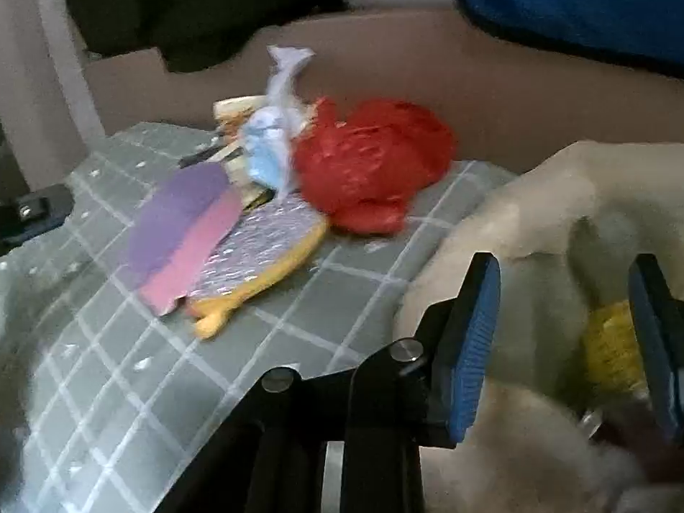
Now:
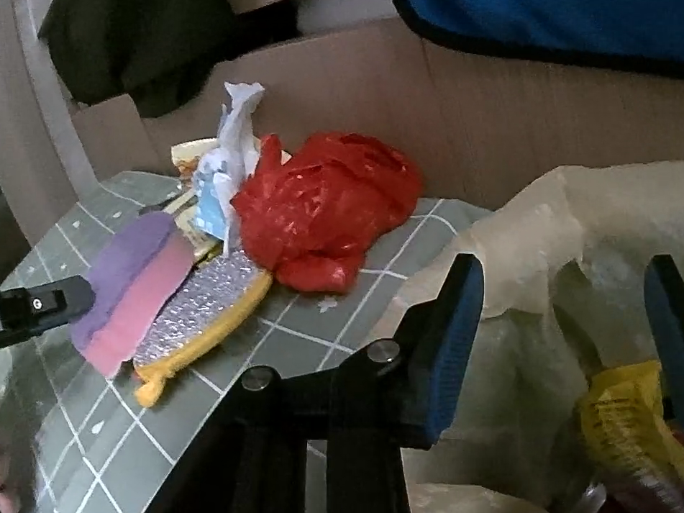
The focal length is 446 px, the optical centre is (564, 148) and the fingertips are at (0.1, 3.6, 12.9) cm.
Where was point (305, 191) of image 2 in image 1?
[366, 148]
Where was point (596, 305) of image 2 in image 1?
[601, 252]
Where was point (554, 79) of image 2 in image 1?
[581, 68]
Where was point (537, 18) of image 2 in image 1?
[575, 21]
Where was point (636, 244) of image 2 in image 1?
[634, 206]
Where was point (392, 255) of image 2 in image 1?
[431, 207]
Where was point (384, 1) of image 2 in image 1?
out of view
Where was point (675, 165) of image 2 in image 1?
[671, 147]
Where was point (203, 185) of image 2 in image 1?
[255, 139]
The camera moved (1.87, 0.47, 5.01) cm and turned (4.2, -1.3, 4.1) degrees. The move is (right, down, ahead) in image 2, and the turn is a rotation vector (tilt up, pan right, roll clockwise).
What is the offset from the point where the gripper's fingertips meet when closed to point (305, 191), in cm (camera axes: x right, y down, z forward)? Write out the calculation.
In image 1: (366, 148)
Lens distortion: too large to triangulate
Depth ≈ 20.0 cm
Right of the camera ≈ -13.3 cm
Down from the camera ≈ 2.2 cm
From the fingertips = (right, down, depth) − fingertips = (-13.3, 2.2, 20.0) − (0.1, 3.6, 12.9) = (-13.4, -1.4, 7.1) cm
Between the fingers? no
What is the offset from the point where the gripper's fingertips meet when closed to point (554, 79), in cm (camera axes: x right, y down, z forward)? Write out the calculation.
In image 1: (581, 68)
Lens distortion: small
Corrected for the turn = (581, 68) rotated by (-4.2, 1.3, -4.1) degrees = (586, 100)
Disparity in x = 586 − 554 = 32 px
Pixels from centre = 586 − 564 = 22 px
Depth = (focal length × move right − pixels from centre × move ahead) / disparity = (446 × 1.87 − 22 × 5.01) / 32 = (834.02 − 110.22) / 32 = 723.8 / 32 = 22.6 cm
Right of the camera = (x − centre x) × depth / focal length = (554 − 564) × 22.6 / 446 = -0.5 cm
Down from the camera = (y − centre y) × depth / focal length = (79 − 148) × 22.6 / 446 = -3.5 cm
From the fingertips = (right, down, depth) − fingertips = (-0.5, -3.5, 22.6) − (0.1, 3.6, 12.9) = (-0.6, -7.1, 9.7) cm
Between the fingers? no
